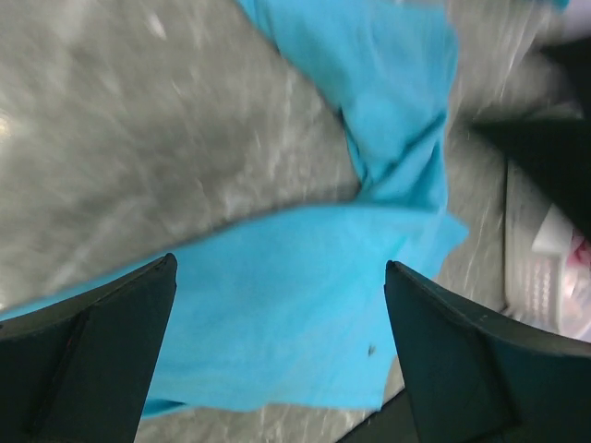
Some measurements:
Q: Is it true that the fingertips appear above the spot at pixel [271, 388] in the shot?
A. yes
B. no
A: A
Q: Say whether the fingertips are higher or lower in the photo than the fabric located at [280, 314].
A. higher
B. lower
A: A
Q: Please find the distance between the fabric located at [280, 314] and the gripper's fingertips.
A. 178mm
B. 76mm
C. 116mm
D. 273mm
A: A
